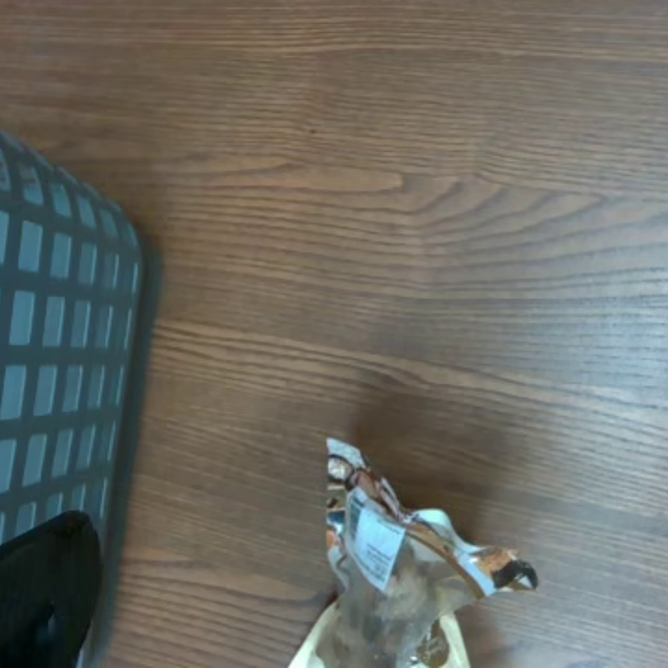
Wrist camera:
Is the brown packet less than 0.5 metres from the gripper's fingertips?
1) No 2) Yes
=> 2)
